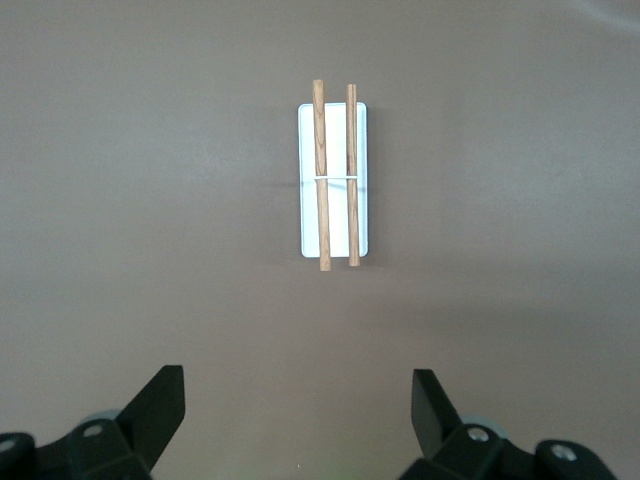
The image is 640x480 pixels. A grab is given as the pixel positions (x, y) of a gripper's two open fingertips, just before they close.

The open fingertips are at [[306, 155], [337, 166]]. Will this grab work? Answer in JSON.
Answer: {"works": true}

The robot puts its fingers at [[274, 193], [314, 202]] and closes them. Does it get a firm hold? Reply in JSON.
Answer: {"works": false, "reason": "finger_hits_object"}

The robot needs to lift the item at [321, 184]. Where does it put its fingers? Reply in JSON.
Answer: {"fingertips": [[307, 179], [338, 178]]}

